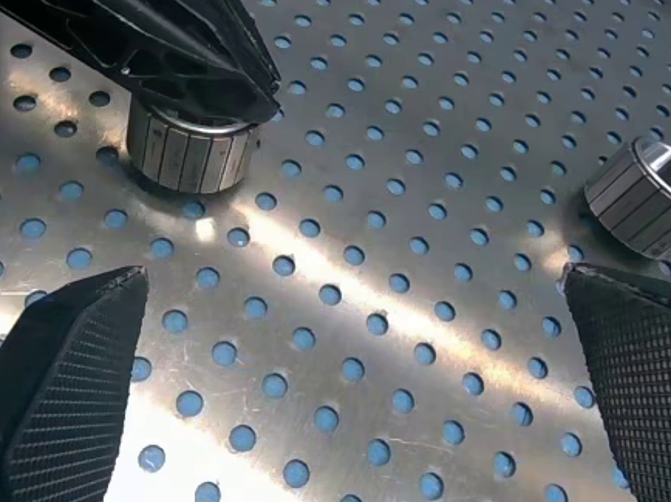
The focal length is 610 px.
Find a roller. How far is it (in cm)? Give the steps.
Location: (190, 139)
Edge pixels: (126, 137), (245, 164)
Size in pixels = √((245 − 126)² + (164 − 137)²) = 122 px
Real size ≈ 3.4 cm
Distance from the camera = focal length × real size ÷ size in pixels = 610 × 3.4 ÷ 122 = 17.0 cm
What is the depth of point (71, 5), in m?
0.12
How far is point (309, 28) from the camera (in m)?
0.24
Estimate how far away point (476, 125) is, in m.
0.24
